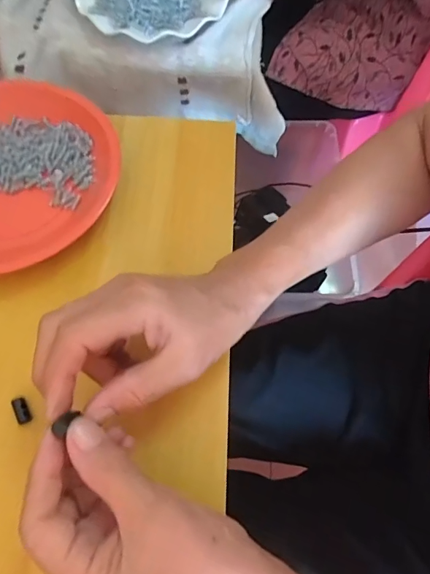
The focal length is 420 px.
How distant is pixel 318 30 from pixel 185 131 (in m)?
0.37

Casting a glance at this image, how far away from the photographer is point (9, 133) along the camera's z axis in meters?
0.38

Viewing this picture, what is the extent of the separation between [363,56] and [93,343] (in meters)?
0.58

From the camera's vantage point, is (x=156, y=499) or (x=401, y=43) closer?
(x=156, y=499)

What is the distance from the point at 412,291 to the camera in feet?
1.53

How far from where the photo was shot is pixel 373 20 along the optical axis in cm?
59.2

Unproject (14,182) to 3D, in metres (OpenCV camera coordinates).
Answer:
(-0.171, -0.089, 0.359)

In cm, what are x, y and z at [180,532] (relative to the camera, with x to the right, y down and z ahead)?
(-1.6, 11.8, 19.9)

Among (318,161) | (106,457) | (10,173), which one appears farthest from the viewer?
(318,161)

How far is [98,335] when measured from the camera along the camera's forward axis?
0.22 m

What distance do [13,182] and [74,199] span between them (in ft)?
0.17

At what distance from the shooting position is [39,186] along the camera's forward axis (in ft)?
1.19

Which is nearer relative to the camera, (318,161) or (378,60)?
(378,60)

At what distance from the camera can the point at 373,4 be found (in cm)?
59.0

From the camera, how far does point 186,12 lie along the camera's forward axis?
493 mm

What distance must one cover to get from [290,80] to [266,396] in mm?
469

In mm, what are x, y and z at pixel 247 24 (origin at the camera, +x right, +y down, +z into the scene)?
(38, -310, 491)

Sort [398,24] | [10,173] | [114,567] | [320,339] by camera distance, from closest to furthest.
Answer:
[114,567]
[10,173]
[320,339]
[398,24]

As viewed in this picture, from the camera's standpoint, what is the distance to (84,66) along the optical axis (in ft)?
1.61

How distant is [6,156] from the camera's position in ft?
1.20

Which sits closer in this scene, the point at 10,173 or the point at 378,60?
the point at 10,173

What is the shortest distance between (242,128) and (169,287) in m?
0.37

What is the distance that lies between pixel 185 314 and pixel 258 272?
6.4 centimetres
